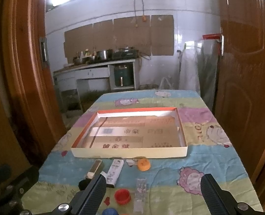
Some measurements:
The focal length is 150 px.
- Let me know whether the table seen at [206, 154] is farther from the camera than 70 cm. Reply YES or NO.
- NO
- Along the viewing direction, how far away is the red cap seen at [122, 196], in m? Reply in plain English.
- The red cap seen at [122, 196] sits 0.25 m from the camera.
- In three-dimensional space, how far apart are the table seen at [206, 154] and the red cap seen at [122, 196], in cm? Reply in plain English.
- The actual distance between the table seen at [206, 154] and the red cap seen at [122, 196] is close to 23 cm.
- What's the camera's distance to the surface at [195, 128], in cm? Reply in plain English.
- The surface at [195, 128] lies at roughly 45 cm from the camera.
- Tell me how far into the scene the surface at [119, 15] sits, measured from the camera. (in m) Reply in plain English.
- Looking through the camera, the surface at [119, 15] is about 2.06 m away.
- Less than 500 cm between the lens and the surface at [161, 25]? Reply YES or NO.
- YES
